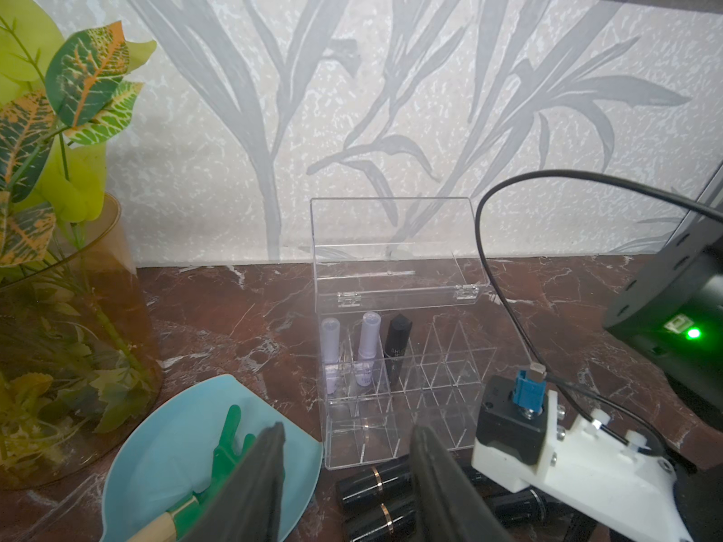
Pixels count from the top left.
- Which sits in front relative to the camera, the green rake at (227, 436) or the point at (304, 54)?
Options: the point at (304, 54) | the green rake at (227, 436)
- the green rake at (227, 436)
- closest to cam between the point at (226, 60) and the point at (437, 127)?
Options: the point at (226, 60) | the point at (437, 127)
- the point at (226, 60)
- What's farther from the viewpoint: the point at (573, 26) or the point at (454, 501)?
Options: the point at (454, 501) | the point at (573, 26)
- the point at (573, 26)
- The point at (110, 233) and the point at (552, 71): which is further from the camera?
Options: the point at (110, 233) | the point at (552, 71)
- the point at (552, 71)
